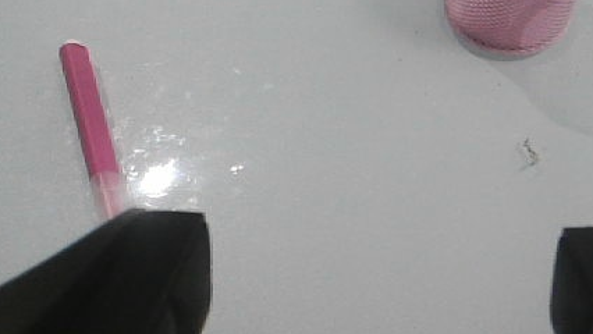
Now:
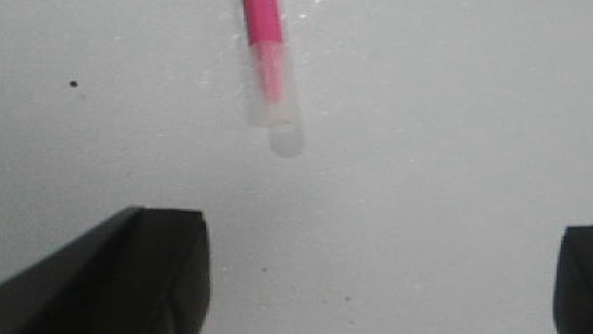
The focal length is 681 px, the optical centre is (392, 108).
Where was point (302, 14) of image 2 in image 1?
[136, 150]
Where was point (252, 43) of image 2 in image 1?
[92, 175]
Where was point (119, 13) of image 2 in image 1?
out of view
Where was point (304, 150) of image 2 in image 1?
hidden
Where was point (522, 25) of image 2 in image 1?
[314, 118]
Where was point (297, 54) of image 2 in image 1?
[134, 179]
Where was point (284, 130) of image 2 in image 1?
hidden
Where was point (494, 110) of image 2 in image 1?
[301, 184]
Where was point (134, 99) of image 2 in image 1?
out of view
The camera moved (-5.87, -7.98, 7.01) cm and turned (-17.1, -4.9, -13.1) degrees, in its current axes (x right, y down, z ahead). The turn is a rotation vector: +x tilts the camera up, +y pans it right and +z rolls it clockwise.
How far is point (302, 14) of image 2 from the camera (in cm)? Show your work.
Same point in image 1: (136, 150)
Lens distortion: small
Corrected for the turn = (136, 150) rotated by (17.1, 4.9, 13.1) degrees = (213, -107)
Disparity in y = -107 - 14 = -121 px
Pixels from centre = -107 - 108 = -215 px
Depth = (focal length · move down - pixels from centre · move ahead) / disparity = (681 · (-7.98) - (-215) · 7.01) / (-121) = (-5434.38 - (-1507.15)) / (-121) = -3927.23 / (-121) = 32.5 cm
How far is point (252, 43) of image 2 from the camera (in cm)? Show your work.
Same point in image 1: (92, 175)
Lens distortion: small
Corrected for the turn = (92, 175) rotated by (17.1, 4.9, 13.1) degrees = (167, -91)
Disparity in y = -91 - 43 = -134 px
Pixels from centre = -91 - 108 = -199 px
Depth = (focal length · move down - pixels from centre · move ahead) / disparity = (681 · (-7.98) - (-199) · 7.01) / (-134) = (-5434.38 - (-1394.99)) / (-134) = -4039.39 / (-134) = 30.1 cm
